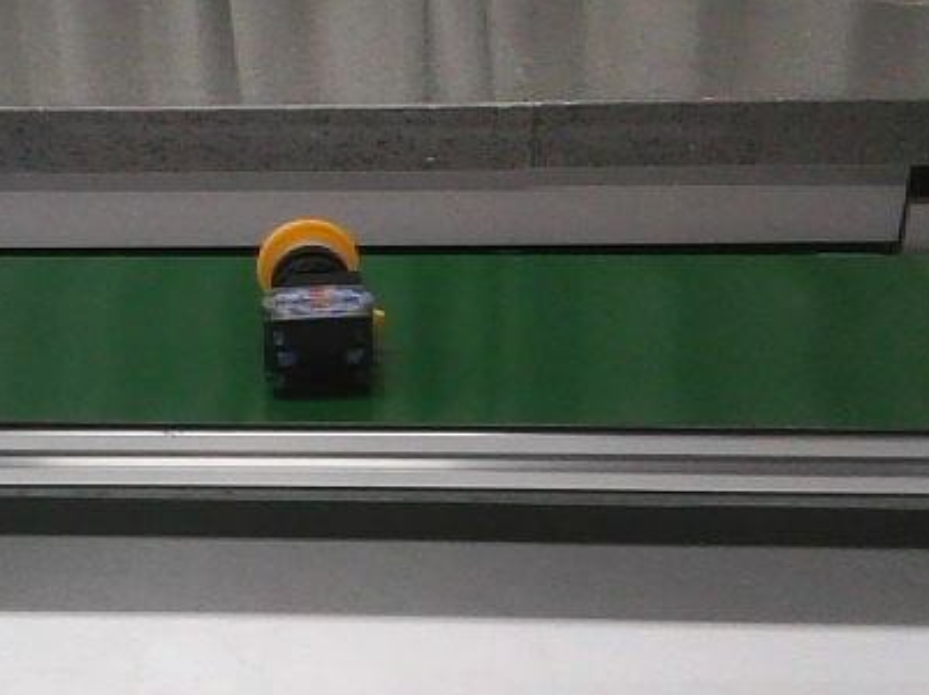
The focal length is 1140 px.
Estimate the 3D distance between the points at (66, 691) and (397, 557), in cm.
12.4
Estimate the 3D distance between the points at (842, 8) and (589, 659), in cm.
108.8
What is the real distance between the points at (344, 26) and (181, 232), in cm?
63.8
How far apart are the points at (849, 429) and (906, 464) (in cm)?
2.3
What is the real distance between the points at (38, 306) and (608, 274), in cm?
22.7
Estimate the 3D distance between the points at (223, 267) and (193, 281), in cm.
1.7
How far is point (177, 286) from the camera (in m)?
0.465
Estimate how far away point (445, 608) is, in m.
0.381
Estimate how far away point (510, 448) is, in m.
0.361
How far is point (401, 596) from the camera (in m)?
0.387
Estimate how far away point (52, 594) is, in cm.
39.0
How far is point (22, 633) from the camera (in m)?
0.372
